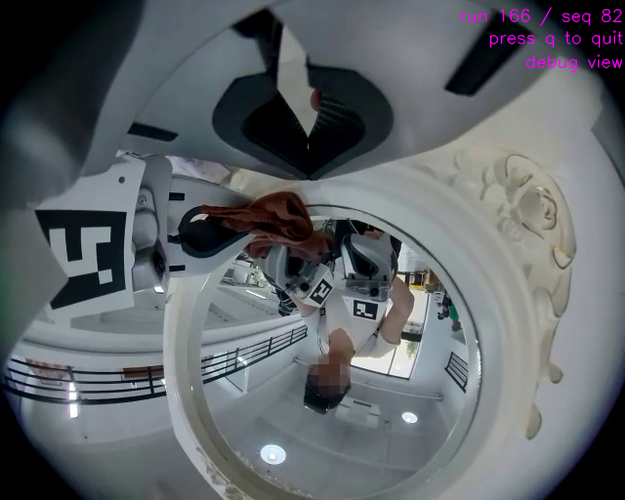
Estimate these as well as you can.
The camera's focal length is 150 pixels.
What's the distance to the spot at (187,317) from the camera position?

Roughly 22.2 centimetres.

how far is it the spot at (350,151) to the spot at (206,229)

I'd say 15.6 centimetres.

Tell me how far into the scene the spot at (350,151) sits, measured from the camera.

The camera is 6.4 centimetres from the spot at (350,151).

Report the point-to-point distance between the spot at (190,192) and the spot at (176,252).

~5.2 centimetres

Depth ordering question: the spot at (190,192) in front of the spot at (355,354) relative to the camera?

Yes.

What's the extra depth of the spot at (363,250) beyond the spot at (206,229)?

Roughly 9.1 centimetres.

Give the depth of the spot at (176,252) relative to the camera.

Somewhere near 10.2 centimetres.

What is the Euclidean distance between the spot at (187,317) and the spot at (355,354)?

Around 65.5 centimetres.

